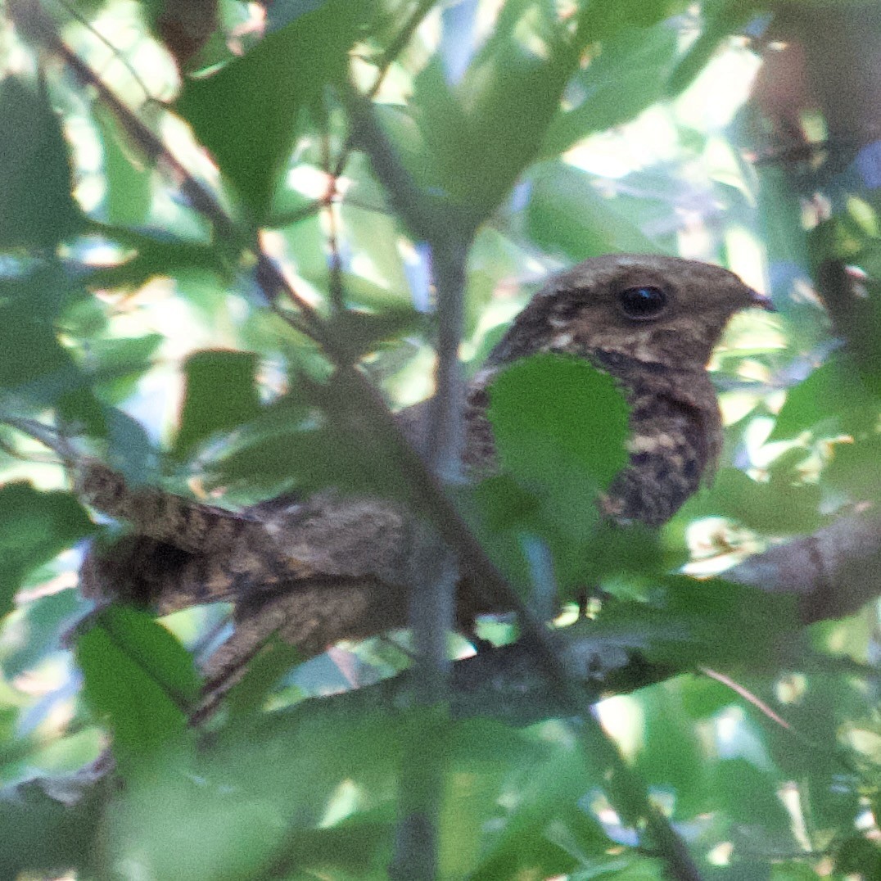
Measure the green leaf at [548, 466] for me, longest side.
Answer:
It comes to about 0.060 m.
Find the depth of the green leaf at [548, 466].
Answer:
It's roughly 0.434 m from the lens.
